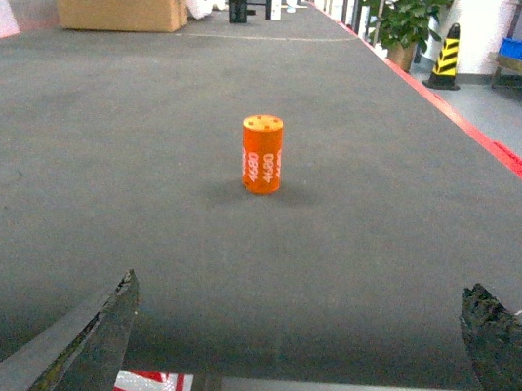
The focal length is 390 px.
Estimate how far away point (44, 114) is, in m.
0.696
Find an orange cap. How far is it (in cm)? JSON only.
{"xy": [262, 154], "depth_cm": 43.7}
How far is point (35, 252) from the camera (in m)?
0.367
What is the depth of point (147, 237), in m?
0.388
